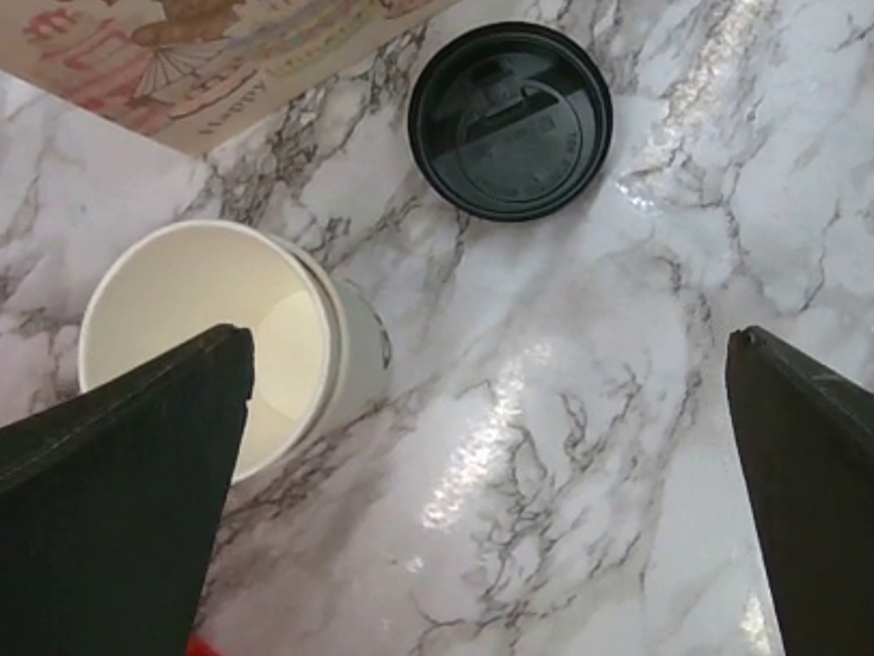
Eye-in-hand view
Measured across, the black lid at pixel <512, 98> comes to 92 mm.
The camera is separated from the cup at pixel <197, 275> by 318 mm.
